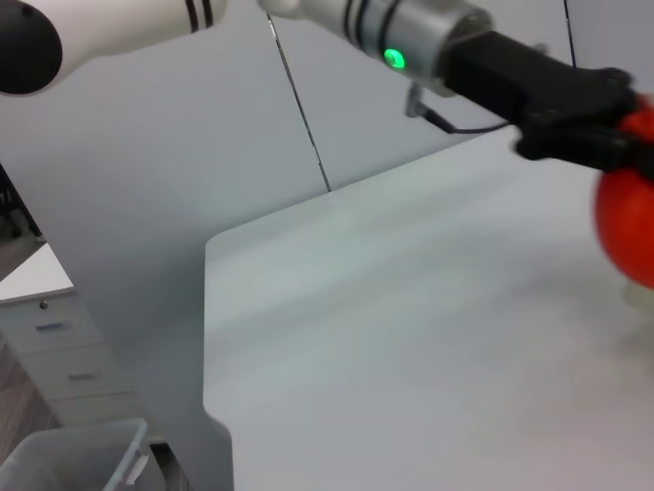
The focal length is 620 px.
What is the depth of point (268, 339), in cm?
60.9
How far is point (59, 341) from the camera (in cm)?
161.3
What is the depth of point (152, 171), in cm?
84.9
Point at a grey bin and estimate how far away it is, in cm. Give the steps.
Location: (100, 457)
Endpoints: (10, 454), (151, 454)
Size in the image = 151 - 10 = 141 px
Physical size: about 36.2 cm
Distance = focal length * physical size / size in the image = 620 * 36.2 / 141 = 159.2 cm
